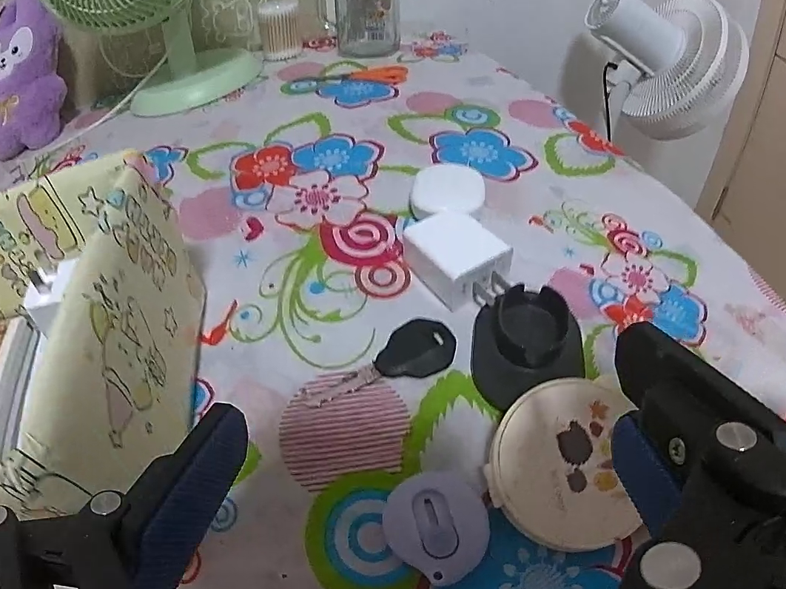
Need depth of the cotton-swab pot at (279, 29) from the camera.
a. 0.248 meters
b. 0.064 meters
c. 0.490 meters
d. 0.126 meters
c
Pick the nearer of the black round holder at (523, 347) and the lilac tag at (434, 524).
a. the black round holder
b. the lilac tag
b
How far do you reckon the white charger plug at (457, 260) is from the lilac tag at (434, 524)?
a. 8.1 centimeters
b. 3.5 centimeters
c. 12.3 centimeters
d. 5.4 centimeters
c
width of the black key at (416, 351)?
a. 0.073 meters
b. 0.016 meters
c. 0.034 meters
c
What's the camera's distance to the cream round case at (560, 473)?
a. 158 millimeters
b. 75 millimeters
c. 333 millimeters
a
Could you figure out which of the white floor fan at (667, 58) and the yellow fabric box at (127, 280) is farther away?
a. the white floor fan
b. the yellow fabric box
a
